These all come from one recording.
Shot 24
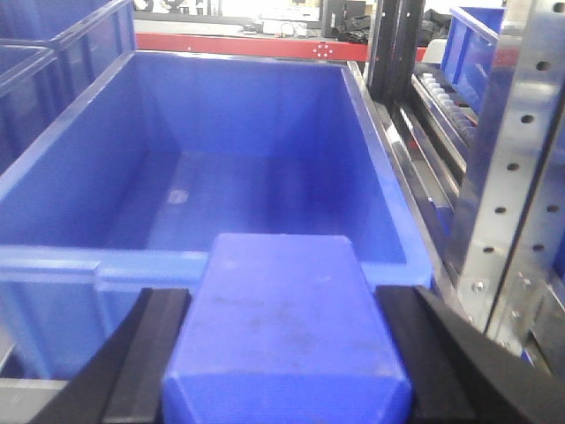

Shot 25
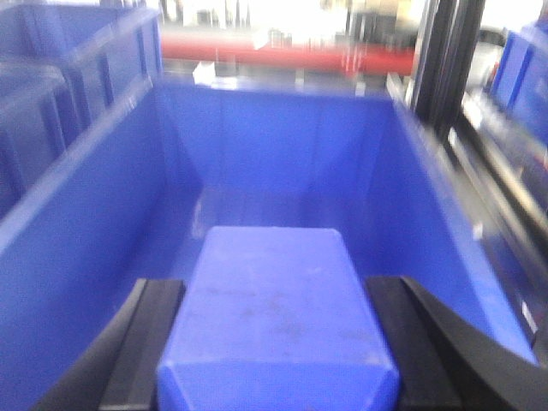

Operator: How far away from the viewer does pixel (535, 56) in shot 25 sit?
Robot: Relative to the camera, pixel (535, 56) in shot 25 sits at a depth of 35.3 inches.
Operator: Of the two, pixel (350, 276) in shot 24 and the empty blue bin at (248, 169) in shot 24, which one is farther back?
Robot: Comparing the empty blue bin at (248, 169) in shot 24 and pixel (350, 276) in shot 24, the more distant object is the empty blue bin at (248, 169) in shot 24.
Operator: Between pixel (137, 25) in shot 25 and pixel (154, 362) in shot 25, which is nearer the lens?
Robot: When pixel (154, 362) in shot 25 and pixel (137, 25) in shot 25 are compared by distance to the camera, the closer is pixel (154, 362) in shot 25.
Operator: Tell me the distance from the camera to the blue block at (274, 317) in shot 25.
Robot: The scene depth at the blue block at (274, 317) in shot 25 is 3.3 inches.
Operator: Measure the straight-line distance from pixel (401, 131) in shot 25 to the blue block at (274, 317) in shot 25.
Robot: The real-world distance between pixel (401, 131) in shot 25 and the blue block at (274, 317) in shot 25 is approximately 18.9 inches.
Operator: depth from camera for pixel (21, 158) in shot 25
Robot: The camera sees pixel (21, 158) in shot 25 at a depth of 20.2 inches.
